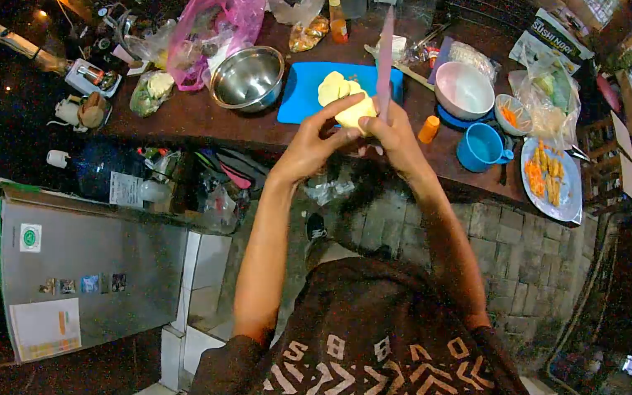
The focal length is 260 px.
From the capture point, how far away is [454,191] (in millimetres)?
1460

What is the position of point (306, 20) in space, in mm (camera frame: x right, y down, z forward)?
(-21, -505, 598)

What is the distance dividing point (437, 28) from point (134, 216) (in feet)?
4.79

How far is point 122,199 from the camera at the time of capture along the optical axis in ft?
3.23

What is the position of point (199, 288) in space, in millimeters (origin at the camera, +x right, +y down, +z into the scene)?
(-627, 477, 1204)

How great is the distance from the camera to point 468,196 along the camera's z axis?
1.47 metres

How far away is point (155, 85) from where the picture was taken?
0.67 metres

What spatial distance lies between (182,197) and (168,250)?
0.967 ft

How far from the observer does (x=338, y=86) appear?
561mm

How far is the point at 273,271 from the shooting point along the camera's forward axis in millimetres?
367

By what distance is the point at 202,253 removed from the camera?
1.25 meters

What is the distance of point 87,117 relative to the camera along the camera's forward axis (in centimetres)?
77.5

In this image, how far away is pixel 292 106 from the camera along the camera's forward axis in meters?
0.61

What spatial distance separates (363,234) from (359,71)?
1.00 m

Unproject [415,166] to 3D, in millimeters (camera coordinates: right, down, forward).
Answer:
(134, -44, 324)

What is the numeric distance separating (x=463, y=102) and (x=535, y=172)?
265 mm
